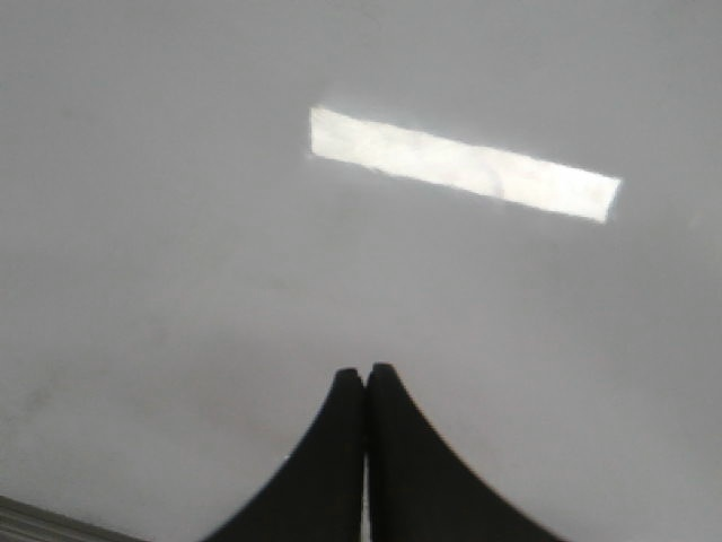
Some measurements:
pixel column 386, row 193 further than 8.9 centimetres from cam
Yes
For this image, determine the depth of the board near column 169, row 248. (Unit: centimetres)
20.8 centimetres
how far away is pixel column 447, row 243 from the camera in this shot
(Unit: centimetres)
21.7 centimetres
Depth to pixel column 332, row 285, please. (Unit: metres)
0.211 metres
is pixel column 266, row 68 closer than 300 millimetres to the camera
Yes
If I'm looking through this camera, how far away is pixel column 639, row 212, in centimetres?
22.3 centimetres
